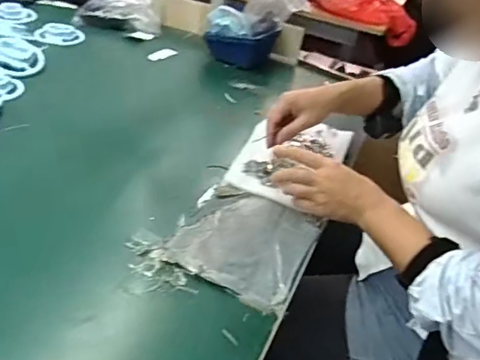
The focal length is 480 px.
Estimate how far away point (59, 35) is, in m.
1.09
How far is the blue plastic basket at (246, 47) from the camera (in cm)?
107.0
